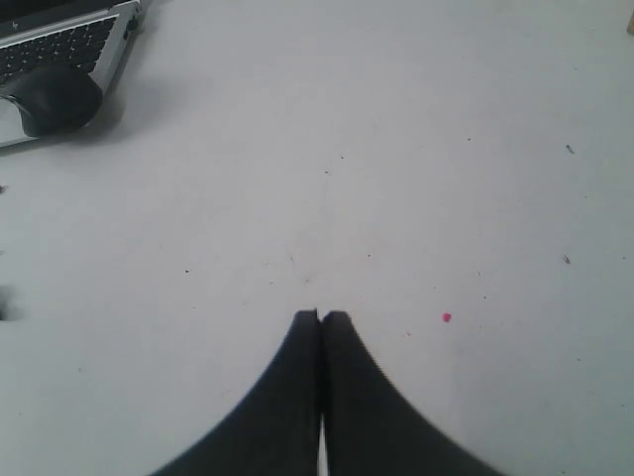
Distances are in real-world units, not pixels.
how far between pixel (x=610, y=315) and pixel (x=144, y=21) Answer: 517 mm.
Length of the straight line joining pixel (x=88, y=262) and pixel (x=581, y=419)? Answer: 277 mm.
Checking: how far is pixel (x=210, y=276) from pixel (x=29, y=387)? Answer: 108 mm.
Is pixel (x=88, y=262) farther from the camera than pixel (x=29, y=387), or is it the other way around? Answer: Pixel (x=88, y=262).
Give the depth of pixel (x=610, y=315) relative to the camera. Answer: 208 mm.
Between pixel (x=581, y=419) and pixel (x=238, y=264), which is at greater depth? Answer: Pixel (x=238, y=264).
